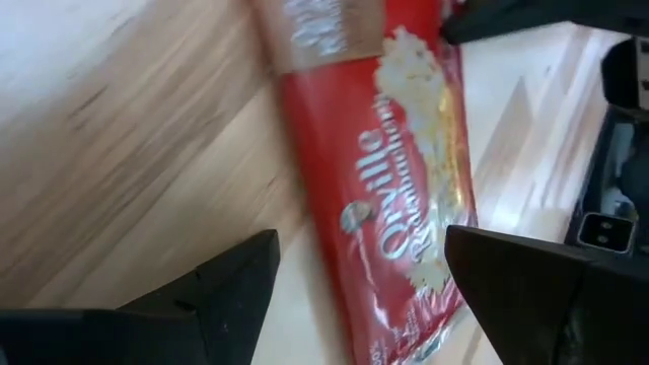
What's the remaining forward stroke to the packet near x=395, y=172? 0.023 m.
Please report the left/right offset of the packet from the gripper. Right 0.016 m.
Vertically, in the tool's frame, how far is it from the tool tip's line to the packet? Up 0.017 m.
